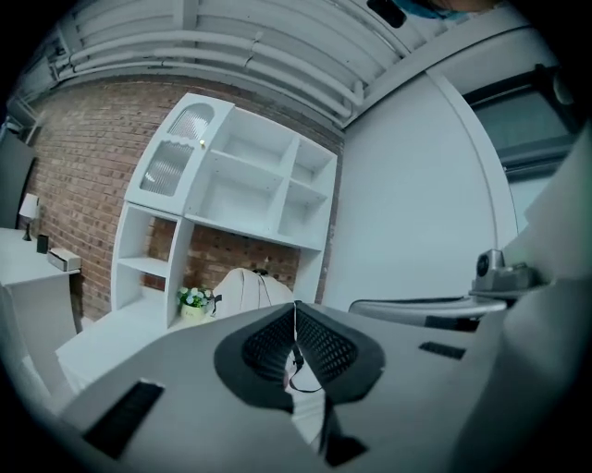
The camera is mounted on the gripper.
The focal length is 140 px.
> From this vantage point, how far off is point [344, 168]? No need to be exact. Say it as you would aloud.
One hundred twenty-nine centimetres.
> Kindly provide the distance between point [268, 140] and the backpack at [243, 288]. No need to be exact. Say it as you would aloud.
Ninety centimetres.
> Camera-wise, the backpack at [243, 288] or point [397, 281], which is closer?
The backpack at [243, 288].
